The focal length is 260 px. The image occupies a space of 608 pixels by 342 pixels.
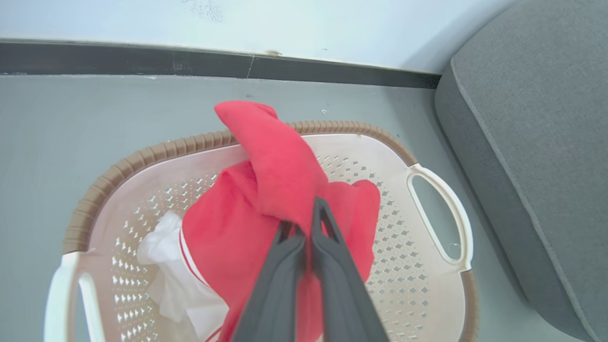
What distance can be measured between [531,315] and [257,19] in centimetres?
71.2

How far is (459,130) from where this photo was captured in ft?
1.526

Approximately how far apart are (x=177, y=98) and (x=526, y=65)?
0.488 m

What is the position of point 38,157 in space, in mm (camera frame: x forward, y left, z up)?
(243, 260, 13)

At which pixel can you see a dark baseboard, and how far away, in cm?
(189,64), 33.2 cm

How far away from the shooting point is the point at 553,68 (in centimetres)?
32.1

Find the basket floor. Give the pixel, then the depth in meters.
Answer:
(406, 301), 0.258 meters

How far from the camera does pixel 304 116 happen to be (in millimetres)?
404

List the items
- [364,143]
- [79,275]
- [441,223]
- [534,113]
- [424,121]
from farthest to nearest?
1. [424,121]
2. [441,223]
3. [534,113]
4. [364,143]
5. [79,275]

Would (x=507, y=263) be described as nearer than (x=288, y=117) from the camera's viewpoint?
No

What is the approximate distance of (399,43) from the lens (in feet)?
1.416

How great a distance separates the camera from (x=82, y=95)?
27.9cm

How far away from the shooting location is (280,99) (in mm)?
395

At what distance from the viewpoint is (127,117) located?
0.292 metres

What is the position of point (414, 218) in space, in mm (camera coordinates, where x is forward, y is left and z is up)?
(255, -112, -49)

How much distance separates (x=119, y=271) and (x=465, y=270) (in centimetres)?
27.5

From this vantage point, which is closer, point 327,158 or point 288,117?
point 327,158

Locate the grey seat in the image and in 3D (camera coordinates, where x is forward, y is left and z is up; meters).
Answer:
[552,146], at (0.335, -0.351, 0.035)

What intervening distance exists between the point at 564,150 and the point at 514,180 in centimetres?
8.0

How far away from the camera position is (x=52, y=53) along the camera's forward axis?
0.258m

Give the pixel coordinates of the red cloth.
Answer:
(271, 161)
